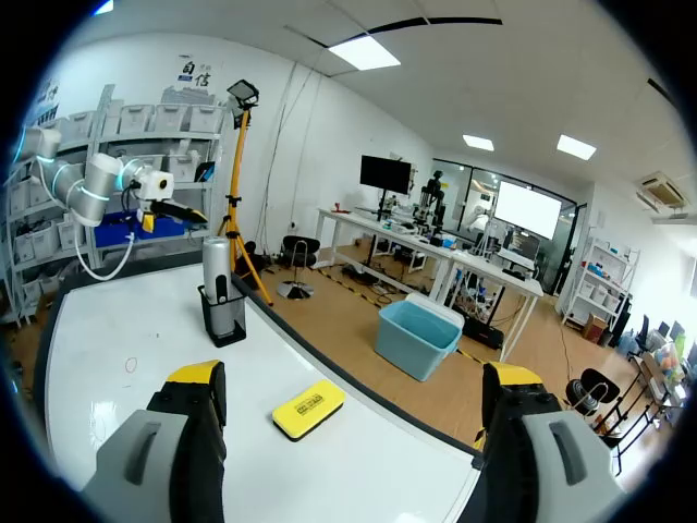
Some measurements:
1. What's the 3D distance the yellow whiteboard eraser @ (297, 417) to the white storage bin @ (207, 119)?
about 199.9 cm
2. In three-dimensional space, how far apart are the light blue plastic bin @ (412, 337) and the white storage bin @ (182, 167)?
about 208.3 cm
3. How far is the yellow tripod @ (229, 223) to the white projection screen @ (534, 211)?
about 265.9 cm
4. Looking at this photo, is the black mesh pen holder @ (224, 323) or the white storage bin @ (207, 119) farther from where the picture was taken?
the white storage bin
